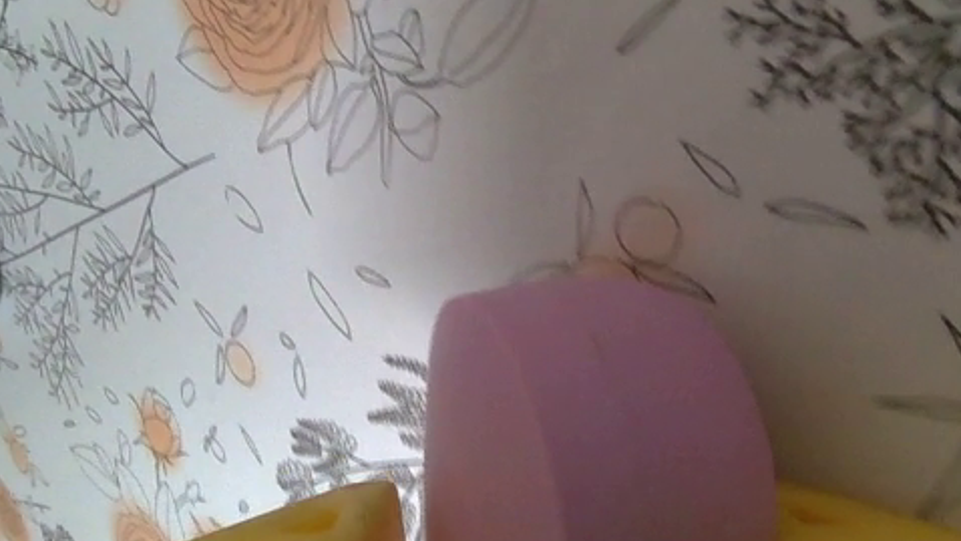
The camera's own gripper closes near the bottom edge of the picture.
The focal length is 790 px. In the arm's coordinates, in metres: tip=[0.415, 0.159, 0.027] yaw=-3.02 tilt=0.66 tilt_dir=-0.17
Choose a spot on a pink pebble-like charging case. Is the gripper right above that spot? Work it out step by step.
Pink pebble-like charging case: at (602, 513)
Going straight down, the gripper lands at: (562, 515)
Error right in the picture ≈ 0.015 m
Error up in the picture ≈ 0.016 m
Picture right, in the arm's axes = (cos(yaw), sin(yaw)) = (cos(-3.02), sin(-3.02)) = (-0.993, -0.121)
Picture up, in the arm's axes = (-sin(yaw), cos(yaw)) = (0.121, -0.993)
Move = error right × picture right + error up × picture up = 0.015 × (-0.993, -0.121) + 0.016 × (0.121, -0.993) = (-0.013, -0.018) m
New position = tip + move = (0.415, 0.159) + (-0.013, -0.018) = (0.402, 0.141) m
Distance to move = √((-0.013)² + (-0.018)²) = 0.022 m
Lined up (within 0.02 m)? 0.022 ≥ 0.02, so no
